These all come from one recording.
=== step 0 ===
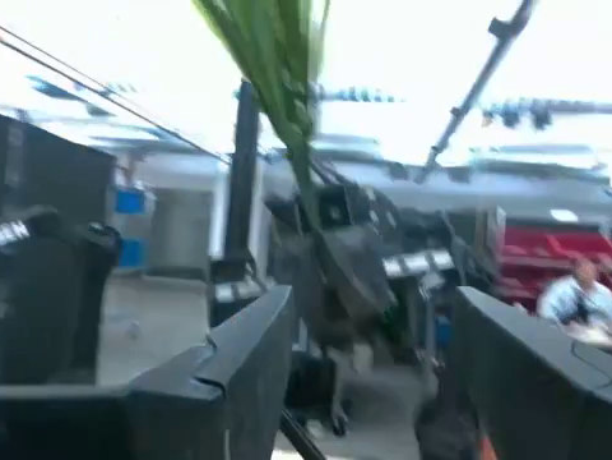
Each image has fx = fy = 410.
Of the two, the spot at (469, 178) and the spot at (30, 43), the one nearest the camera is the spot at (30, 43).
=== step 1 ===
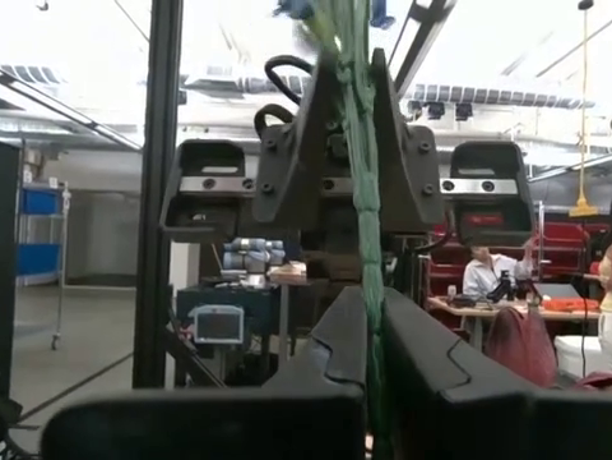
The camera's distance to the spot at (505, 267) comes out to 3.3 metres.
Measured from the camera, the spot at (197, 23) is 3.6 metres away.
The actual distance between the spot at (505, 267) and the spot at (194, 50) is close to 3.3 metres.
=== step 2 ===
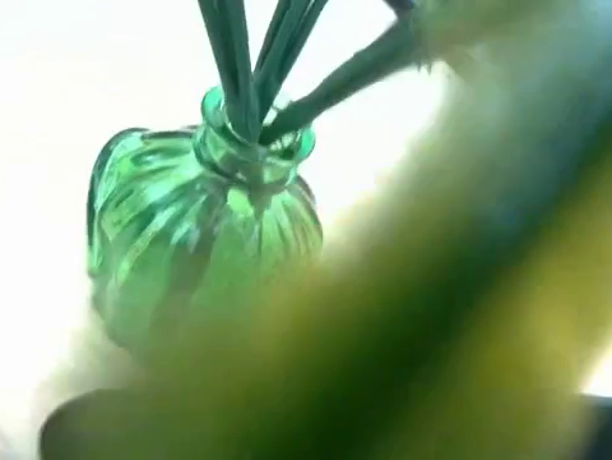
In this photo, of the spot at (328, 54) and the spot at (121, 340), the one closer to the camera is the spot at (121, 340).
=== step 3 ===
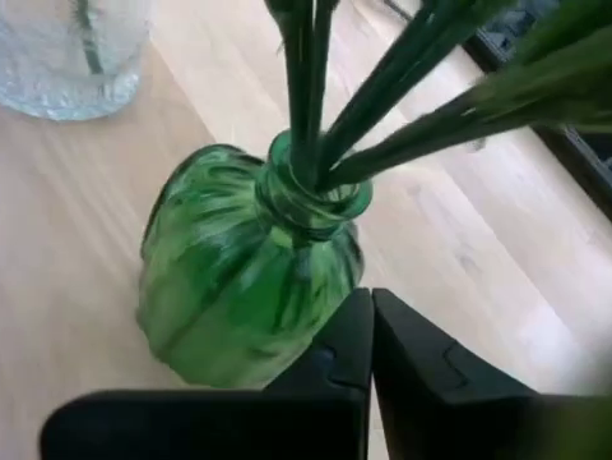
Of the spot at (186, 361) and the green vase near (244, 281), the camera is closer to the green vase near (244, 281).
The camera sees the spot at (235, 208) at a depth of 0.1 metres.
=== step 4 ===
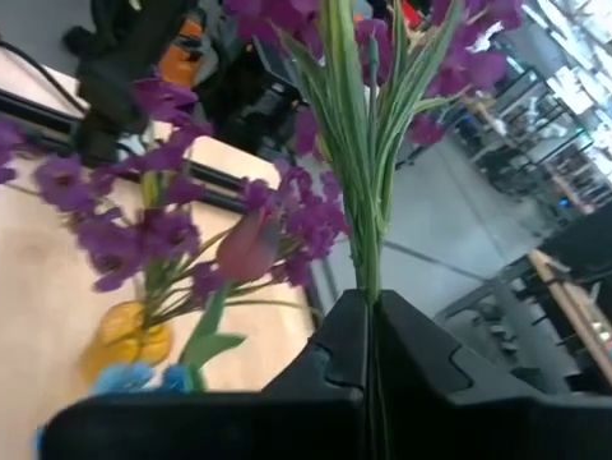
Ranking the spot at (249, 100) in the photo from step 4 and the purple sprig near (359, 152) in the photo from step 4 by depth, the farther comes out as the spot at (249, 100) in the photo from step 4.
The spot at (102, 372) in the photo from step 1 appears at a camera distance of 3.4 metres.
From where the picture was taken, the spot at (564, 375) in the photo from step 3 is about 0.2 metres away.
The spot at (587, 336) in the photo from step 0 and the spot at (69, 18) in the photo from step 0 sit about 4.5 metres from each other.
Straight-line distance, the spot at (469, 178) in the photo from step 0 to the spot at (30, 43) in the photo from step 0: 4.3 metres.
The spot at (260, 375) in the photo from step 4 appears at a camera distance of 0.6 metres.
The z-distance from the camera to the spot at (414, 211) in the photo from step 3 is 0.2 metres.
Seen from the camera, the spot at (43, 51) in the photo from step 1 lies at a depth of 3.8 metres.
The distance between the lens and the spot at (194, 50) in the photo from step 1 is 3.8 metres.
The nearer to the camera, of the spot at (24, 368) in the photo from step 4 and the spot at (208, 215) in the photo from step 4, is the spot at (24, 368) in the photo from step 4.
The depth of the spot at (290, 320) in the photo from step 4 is 0.7 metres.
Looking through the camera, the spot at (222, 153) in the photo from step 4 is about 0.8 metres away.
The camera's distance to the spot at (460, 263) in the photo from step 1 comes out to 3.5 metres.
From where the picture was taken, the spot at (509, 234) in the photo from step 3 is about 0.3 metres away.
